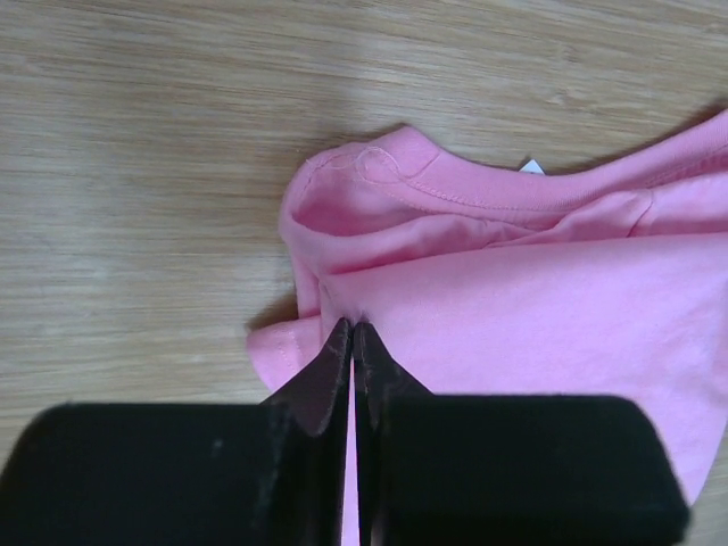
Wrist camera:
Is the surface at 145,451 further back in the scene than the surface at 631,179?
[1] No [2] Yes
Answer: 1
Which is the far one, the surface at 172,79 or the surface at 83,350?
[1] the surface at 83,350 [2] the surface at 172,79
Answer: 1
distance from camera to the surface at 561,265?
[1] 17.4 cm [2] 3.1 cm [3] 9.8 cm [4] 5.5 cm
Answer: 1
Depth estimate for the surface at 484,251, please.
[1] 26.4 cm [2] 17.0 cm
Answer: 2
